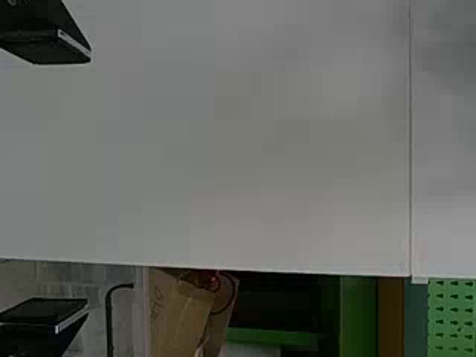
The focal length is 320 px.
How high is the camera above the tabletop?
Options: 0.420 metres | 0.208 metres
0.420 metres
